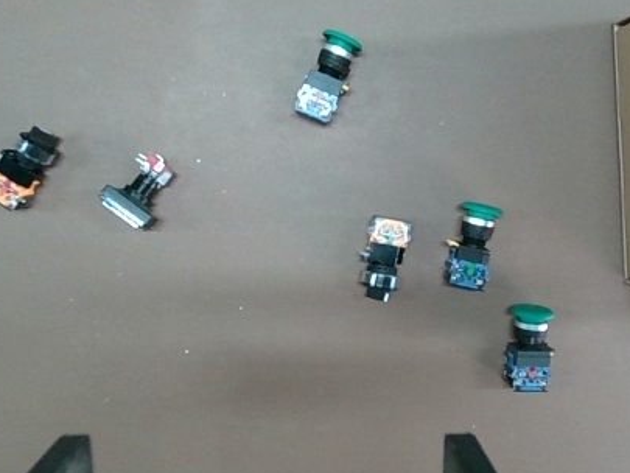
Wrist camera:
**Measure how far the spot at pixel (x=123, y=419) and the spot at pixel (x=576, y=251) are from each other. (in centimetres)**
46.7 centimetres

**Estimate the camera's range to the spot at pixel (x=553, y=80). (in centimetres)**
56.3 centimetres

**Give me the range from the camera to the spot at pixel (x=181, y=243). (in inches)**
22.4 inches

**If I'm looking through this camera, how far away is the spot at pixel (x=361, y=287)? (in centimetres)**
57.6 centimetres

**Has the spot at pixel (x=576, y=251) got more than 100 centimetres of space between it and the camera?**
No

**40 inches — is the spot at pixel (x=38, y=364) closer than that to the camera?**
Yes

